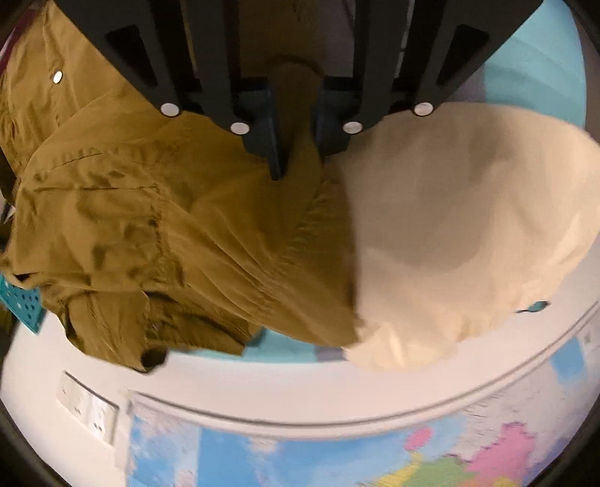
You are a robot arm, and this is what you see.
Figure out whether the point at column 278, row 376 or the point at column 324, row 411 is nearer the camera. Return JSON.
{"answer": "point at column 324, row 411"}

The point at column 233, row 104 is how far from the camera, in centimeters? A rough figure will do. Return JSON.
{"answer_cm": 6}

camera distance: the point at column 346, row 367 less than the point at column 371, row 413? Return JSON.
{"answer": false}

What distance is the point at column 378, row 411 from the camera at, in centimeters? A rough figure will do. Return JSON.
{"answer_cm": 20}

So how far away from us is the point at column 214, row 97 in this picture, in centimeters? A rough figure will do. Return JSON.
{"answer_cm": 6}

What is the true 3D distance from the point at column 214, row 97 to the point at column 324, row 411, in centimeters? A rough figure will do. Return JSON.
{"answer_cm": 30}

